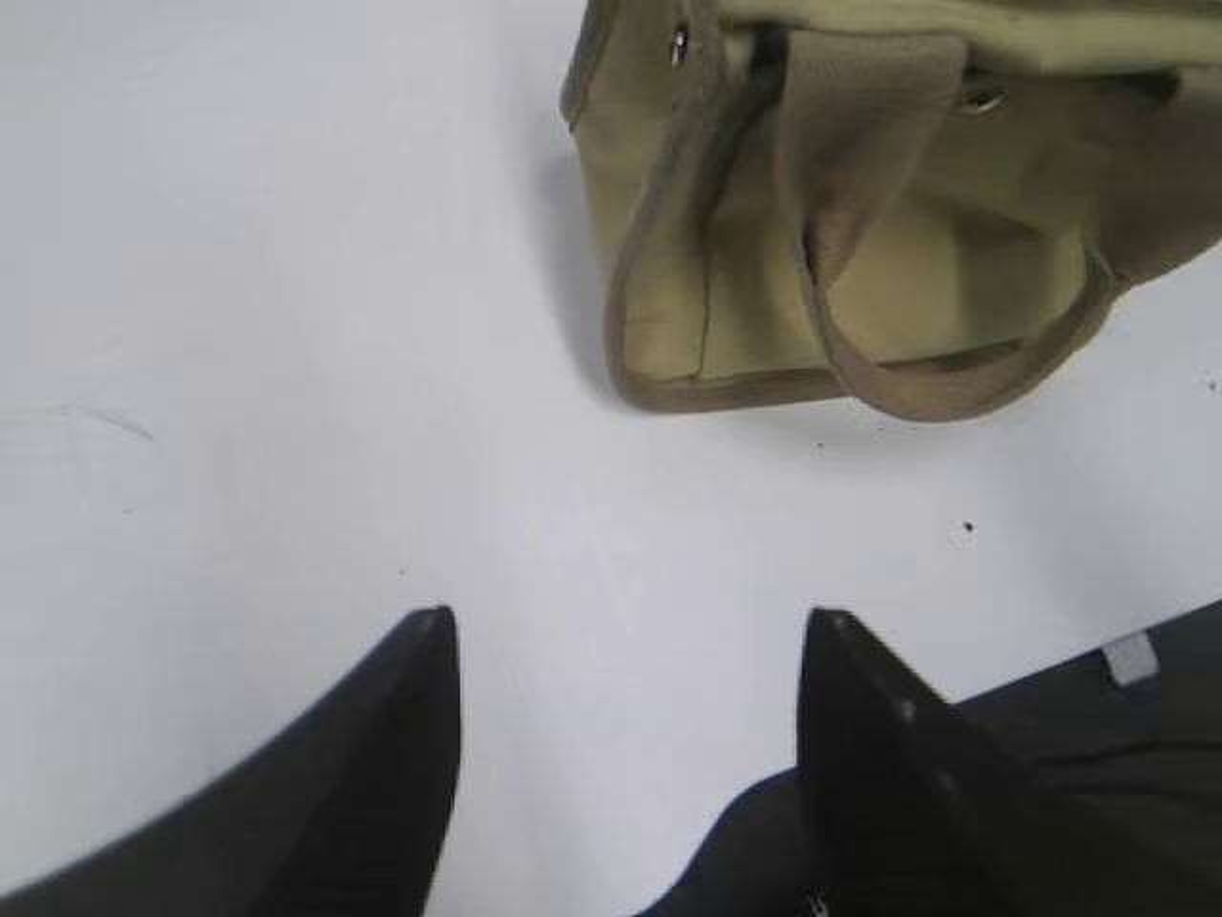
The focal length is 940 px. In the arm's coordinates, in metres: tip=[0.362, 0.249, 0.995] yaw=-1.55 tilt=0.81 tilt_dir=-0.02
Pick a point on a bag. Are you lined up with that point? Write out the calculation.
Bag: pixel (659, 266)
Where the gripper would land, going straight down: (593, 811)
Offset right in the image ≈ 0.019 m
Offset up in the image ≈ 0.178 m
Image right, in the arm's axes = (cos(yaw), sin(yaw)) = (cos(-1.55), sin(-1.55)) = (0.021, -1.000)
Image up, in the arm's axes = (-sin(yaw), cos(yaw)) = (1.000, 0.021)
Move = offset right × image right + offset up × image up = 0.019 × (0.021, -1.000) + 0.178 × (1.000, 0.021) = (0.178, -0.015) m
Goal = tip + move = (0.362, 0.249) + (0.178, -0.015) = (0.540, 0.234) m
Distance to move = √(0.178² + (-0.015)²) = 0.179 m
Lined up (within 0.02 m)? 0.179 ≥ 0.02, so no
